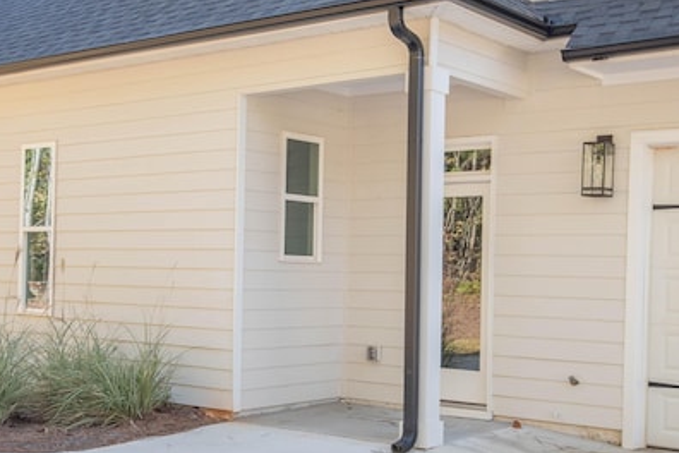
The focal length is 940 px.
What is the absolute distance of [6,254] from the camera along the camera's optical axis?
387 inches

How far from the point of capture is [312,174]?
8.51 meters

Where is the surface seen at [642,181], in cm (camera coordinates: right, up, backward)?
(226, 34, -708)

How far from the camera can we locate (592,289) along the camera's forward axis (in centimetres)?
723

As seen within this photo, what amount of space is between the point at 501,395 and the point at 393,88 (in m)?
2.74

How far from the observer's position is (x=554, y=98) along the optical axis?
750cm

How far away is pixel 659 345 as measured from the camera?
707 cm

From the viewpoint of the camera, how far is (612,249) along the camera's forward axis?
7.15 meters

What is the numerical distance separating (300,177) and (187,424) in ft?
7.82

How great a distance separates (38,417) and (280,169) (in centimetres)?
287

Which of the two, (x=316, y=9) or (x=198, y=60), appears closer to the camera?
(x=316, y=9)

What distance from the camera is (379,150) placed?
8.63m

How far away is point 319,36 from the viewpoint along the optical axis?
7.38 metres

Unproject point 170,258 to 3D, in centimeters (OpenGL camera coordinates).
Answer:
(-148, -28, -828)

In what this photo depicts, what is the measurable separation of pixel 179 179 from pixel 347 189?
1566mm

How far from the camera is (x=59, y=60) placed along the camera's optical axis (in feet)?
28.4

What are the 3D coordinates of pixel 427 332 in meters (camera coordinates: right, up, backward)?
(0.61, -0.73, -6.49)

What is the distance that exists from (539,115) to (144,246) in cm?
364

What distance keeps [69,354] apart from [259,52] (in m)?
3.03

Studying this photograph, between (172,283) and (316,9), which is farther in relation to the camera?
(172,283)
